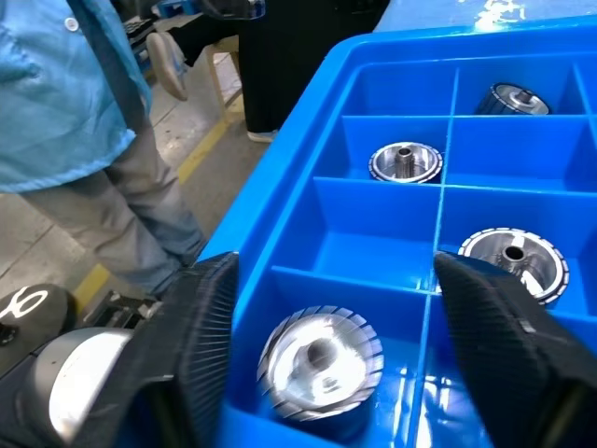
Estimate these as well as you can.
**Question:** I'd like the distance from the camera to the spot at (404, 291). Report lengths in m. Leave out the unit.
**Answer:** 0.121

**Question:** I'd like the distance from the camera to the spot at (86, 26). Report lengths in m. Leave out the unit.
**Answer:** 0.644

**Question:** I'd like the distance from the camera to the spot at (440, 59). Report lengths in m. Leave out the unit.
**Answer:** 0.200

